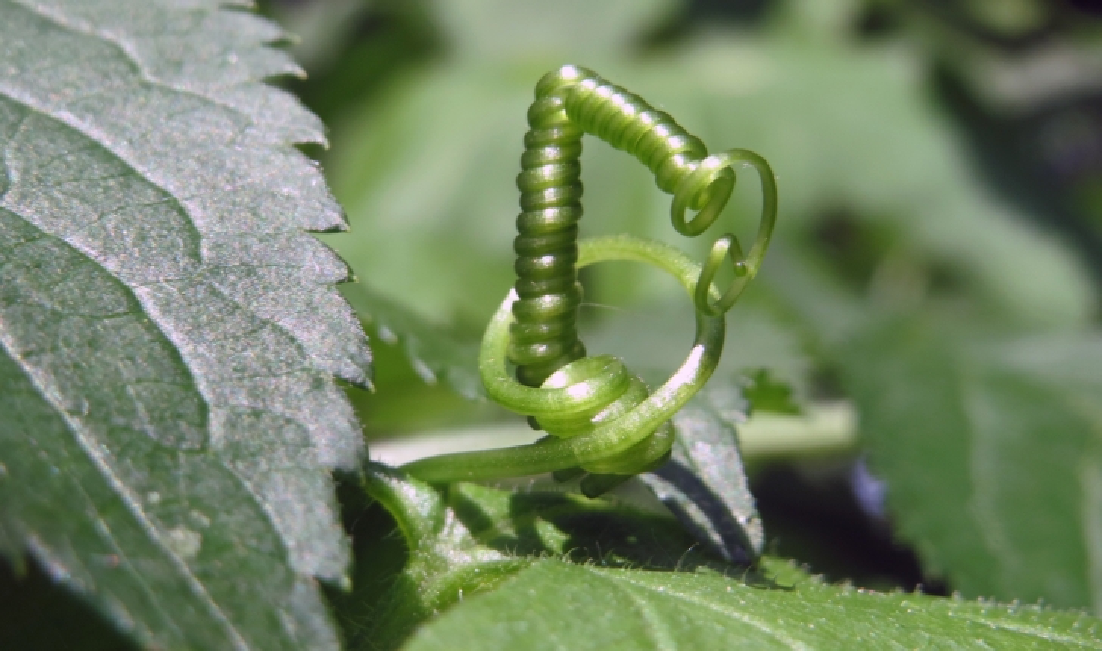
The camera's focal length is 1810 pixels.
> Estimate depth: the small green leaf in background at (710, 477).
around 0.110 m
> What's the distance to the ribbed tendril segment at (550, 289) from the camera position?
around 0.102 m
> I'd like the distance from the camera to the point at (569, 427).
around 0.100 m
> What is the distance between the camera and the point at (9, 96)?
around 0.108 m
